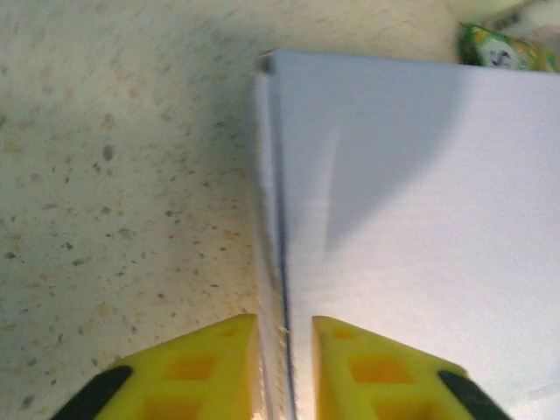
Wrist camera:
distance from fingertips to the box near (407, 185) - 2.4 inches
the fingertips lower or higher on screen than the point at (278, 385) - higher
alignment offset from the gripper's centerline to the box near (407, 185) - right 1.6 inches, then up 1.1 inches
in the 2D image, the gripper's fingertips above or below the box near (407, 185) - below
